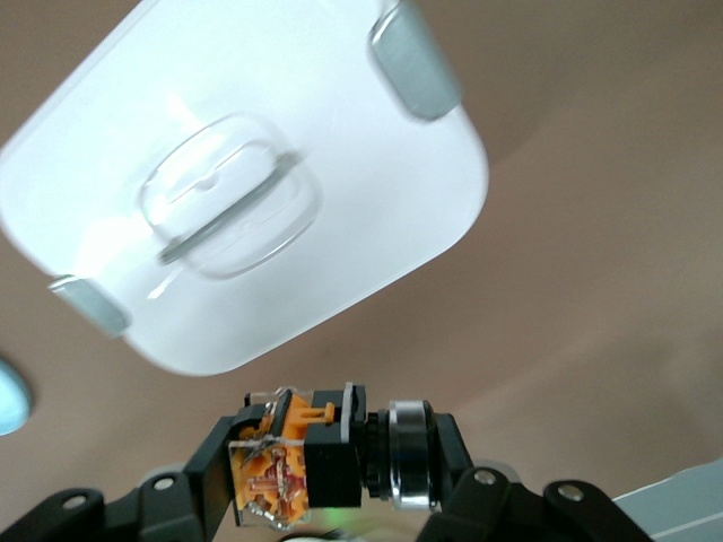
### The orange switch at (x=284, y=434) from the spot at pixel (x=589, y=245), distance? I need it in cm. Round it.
Roughly 44 cm in a straight line.

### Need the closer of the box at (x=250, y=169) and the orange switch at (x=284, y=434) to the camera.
I'd say the orange switch.

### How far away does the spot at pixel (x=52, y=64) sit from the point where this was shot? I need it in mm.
That's 408 mm.

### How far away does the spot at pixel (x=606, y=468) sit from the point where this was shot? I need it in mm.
Estimated at 659 mm.

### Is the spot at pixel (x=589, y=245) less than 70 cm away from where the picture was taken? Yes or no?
Yes

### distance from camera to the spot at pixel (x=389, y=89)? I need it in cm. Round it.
It's about 26 cm away.

